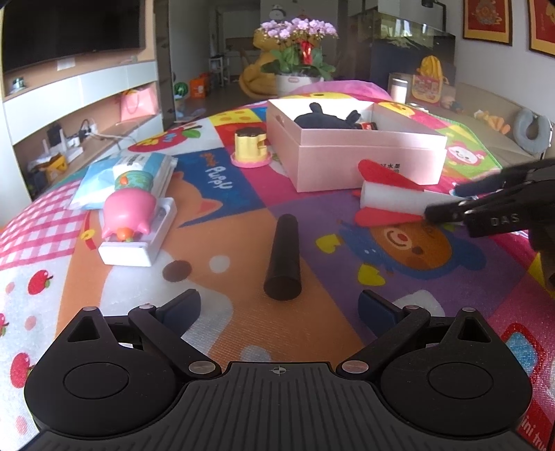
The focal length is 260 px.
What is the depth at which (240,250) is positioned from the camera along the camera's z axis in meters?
0.20

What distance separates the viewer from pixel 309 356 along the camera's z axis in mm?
131

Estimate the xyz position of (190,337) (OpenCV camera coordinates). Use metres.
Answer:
(-0.052, 0.064, 0.139)

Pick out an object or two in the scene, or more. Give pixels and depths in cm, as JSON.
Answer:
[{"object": "cartoon play mat", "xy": [243, 323], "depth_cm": 14.9}, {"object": "white case", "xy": [139, 243], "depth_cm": 17.7}]

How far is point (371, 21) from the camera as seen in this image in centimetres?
174.5

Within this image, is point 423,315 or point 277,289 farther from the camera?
point 277,289

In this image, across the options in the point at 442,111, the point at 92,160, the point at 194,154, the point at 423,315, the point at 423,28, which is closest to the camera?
the point at 423,315

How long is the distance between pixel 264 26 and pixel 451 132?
3.676ft

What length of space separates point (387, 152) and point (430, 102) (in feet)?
6.37

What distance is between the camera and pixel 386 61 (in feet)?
6.00

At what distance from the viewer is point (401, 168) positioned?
0.896 ft

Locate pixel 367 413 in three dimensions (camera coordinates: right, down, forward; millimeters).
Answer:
(19, 39, 43)

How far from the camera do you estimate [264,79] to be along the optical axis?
5.501 ft

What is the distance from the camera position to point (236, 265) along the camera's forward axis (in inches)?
7.41

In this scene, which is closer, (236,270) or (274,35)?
(236,270)

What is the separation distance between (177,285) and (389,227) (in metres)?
0.19

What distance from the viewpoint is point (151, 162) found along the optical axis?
25.9 centimetres

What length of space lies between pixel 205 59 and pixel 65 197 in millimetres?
5417
